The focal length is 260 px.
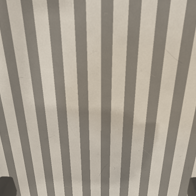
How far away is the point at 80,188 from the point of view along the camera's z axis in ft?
0.685

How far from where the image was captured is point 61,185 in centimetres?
21.1

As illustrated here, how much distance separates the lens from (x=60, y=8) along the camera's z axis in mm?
145

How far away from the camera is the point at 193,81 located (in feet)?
0.486

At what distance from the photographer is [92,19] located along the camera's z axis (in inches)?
5.65

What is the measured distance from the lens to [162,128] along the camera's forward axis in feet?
0.550

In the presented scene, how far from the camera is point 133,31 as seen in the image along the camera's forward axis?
14.2 centimetres

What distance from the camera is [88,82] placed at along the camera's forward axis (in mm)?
163
